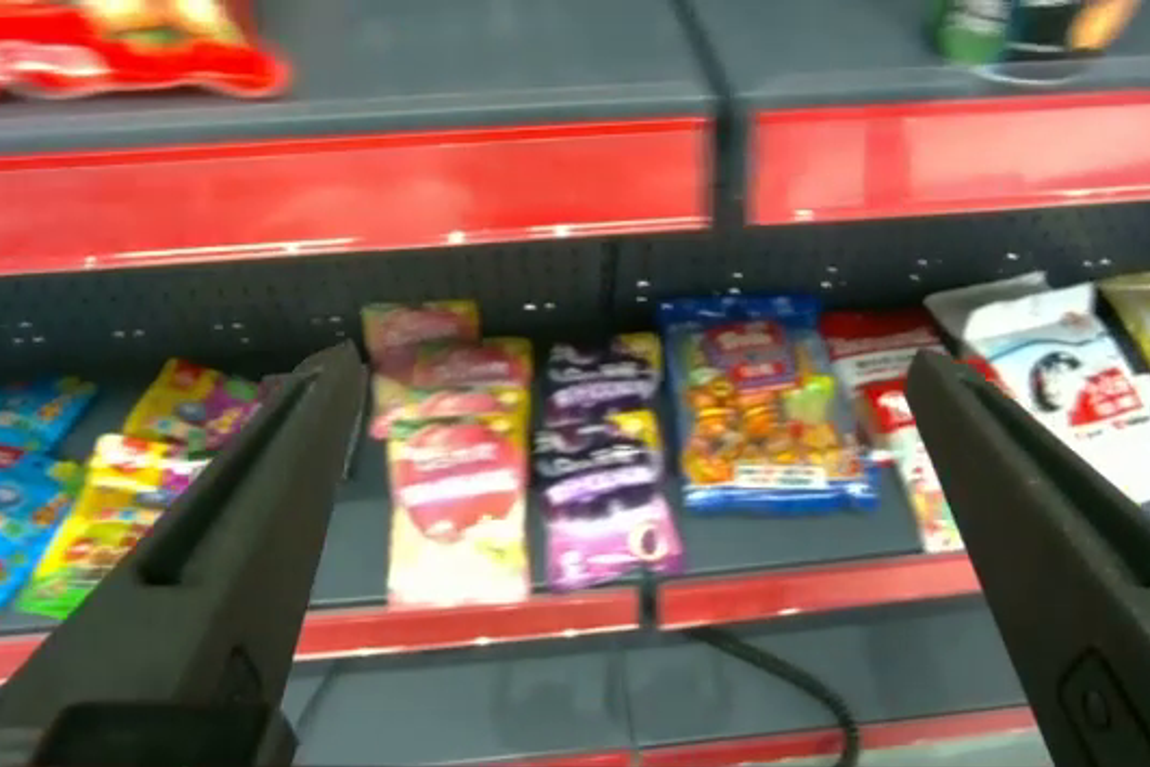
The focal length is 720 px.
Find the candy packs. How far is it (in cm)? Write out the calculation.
Pixel: (609, 453)
Opposite edges: (533, 469), (662, 455)
Size in pixels = √((662 − 533)² + (469 − 455)²) = 130 px
Physical size ≈ 11.4 cm
Distance = focal length × physical size ÷ size in pixels = 720 × 11.4 ÷ 130 = 63.1 cm
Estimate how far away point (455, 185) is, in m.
0.253
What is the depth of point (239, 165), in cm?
24.5
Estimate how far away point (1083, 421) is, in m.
0.636
